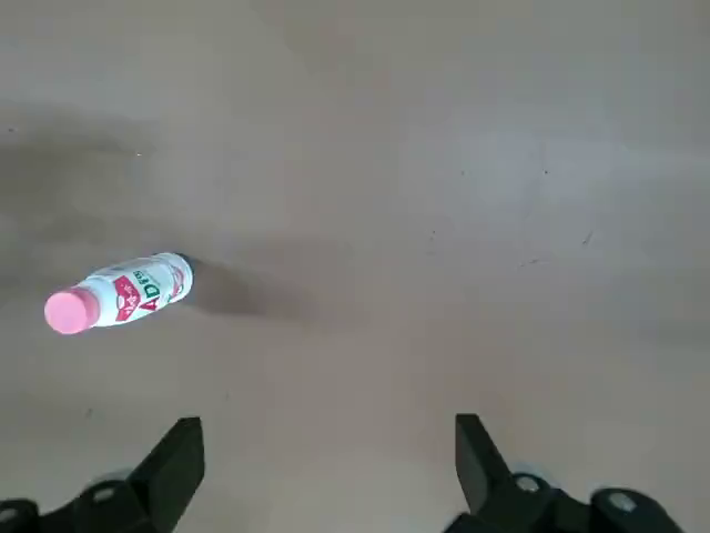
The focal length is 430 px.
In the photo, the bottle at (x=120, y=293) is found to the left of the gripper.
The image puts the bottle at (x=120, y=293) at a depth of 42.2 centimetres.
